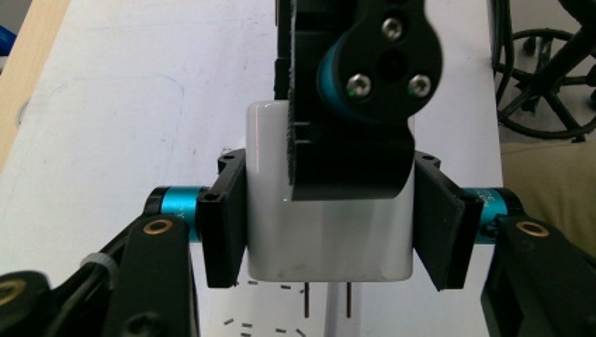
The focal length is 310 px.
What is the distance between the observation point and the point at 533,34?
1.013 metres

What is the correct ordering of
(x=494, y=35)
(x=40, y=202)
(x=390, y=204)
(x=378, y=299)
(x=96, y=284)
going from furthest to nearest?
(x=40, y=202) → (x=494, y=35) → (x=378, y=299) → (x=390, y=204) → (x=96, y=284)

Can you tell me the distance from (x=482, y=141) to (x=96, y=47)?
1.443 feet

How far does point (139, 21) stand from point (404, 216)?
0.412 metres

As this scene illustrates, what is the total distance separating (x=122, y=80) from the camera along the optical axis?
0.348 m

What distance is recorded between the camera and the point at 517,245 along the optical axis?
63mm

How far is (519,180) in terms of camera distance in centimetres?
38.2

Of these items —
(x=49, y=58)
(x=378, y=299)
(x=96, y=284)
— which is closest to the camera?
(x=96, y=284)

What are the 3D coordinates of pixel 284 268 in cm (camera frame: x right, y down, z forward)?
(-0.4, 3.0, 9.1)

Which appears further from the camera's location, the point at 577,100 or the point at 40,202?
the point at 577,100

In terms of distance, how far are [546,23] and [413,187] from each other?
1468mm

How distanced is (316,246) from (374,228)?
0.70 inches

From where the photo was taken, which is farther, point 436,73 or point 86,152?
point 86,152

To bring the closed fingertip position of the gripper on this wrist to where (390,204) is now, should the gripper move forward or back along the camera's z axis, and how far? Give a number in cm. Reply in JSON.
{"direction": "back", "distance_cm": 2.2}

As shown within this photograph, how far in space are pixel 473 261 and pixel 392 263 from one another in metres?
0.181

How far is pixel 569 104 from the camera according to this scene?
995 millimetres

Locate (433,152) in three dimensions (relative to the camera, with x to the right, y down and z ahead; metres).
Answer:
(0.117, -0.014, 0.264)

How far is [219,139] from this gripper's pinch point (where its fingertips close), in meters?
0.212

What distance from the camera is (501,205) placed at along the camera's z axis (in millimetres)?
79

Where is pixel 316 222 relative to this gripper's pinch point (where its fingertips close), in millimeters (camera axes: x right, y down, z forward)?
(-4, 14, -22)

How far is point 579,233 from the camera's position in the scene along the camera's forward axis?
337 millimetres

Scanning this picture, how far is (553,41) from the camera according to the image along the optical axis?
1.036 m

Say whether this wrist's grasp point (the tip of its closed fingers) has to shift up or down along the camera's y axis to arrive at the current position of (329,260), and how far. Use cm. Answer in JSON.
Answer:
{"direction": "down", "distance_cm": 2.6}

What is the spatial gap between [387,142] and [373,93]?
0.018 meters

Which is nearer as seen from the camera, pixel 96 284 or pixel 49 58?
pixel 96 284

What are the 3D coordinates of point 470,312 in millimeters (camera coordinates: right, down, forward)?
(126, 106, 222)

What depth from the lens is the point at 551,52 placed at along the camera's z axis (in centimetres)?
102.4
